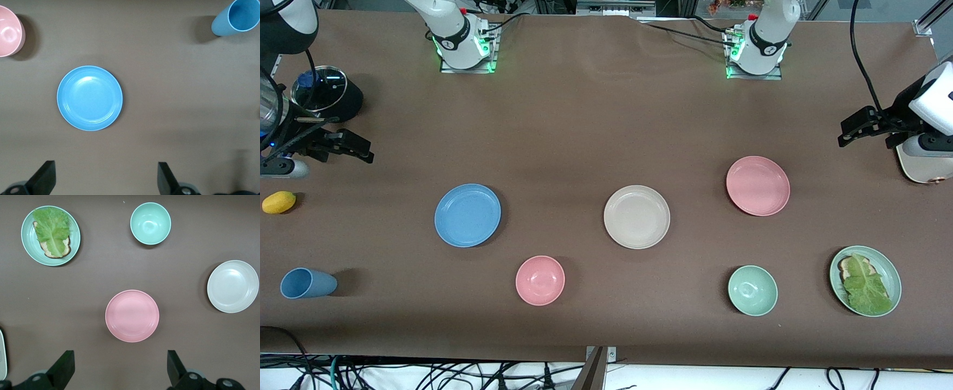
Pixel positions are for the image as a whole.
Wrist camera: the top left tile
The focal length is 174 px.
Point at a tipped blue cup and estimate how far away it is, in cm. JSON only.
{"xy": [237, 15], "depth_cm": 46.7}
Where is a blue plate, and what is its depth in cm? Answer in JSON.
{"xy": [90, 98], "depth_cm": 53.7}
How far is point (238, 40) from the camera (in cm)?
50.5
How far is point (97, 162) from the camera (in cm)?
57.4
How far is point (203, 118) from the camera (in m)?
0.542
